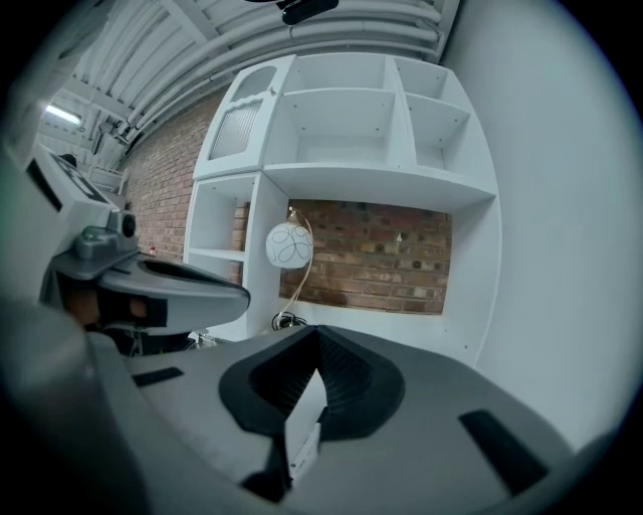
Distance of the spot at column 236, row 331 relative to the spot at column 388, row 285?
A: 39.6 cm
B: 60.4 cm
B
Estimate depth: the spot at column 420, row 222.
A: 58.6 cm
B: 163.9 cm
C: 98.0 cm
A
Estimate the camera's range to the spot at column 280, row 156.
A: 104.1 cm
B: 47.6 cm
B
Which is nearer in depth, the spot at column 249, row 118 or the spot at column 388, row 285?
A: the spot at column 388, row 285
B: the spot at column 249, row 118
B
